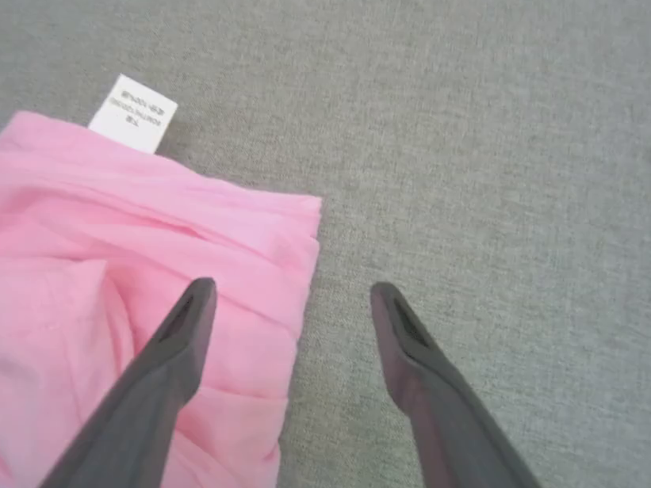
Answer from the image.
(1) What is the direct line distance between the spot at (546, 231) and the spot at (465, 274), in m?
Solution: 0.037 metres.
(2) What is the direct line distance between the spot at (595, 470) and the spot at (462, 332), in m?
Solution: 0.062 metres.
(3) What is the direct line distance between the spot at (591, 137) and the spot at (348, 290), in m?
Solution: 0.120 metres.
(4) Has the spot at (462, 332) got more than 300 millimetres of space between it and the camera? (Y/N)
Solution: N.
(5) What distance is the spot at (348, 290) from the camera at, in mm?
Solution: 153 millimetres.
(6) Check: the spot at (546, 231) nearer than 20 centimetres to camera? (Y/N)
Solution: Y.
